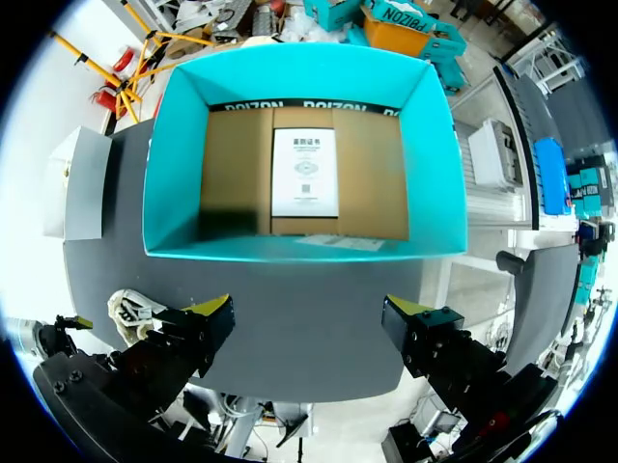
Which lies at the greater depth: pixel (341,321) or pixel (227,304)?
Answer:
pixel (341,321)
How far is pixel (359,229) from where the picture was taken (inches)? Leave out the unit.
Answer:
13.6
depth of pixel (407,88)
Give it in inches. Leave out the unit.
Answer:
10.2
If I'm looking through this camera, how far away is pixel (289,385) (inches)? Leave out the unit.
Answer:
13.9
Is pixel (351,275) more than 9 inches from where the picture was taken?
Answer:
Yes
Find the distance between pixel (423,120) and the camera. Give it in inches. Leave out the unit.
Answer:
10.2
